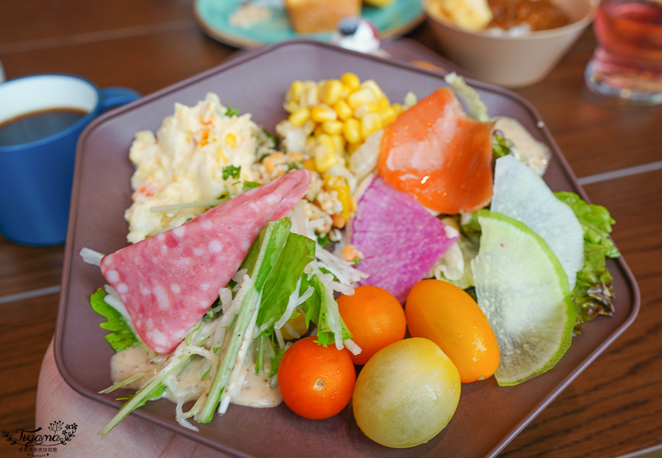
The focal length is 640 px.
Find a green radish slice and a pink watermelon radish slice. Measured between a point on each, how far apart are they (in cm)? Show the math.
Green radish slice: at (521, 297), depth ~ 22.6 cm
Pink watermelon radish slice: at (396, 239), depth ~ 25.4 cm
Difference across the image ~ 4.6 cm
Depth difference = 25.4 - 22.6 = 2.8 cm
Straight-line distance = sqrt(difference across the image**2 + depth difference**2) = sqrt(4.6**2 + 2.8**2) = 5.4 cm
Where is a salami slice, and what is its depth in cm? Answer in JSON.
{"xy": [194, 261], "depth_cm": 21.4}
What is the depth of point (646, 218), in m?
0.284
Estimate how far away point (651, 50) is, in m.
0.327
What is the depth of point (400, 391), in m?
0.190
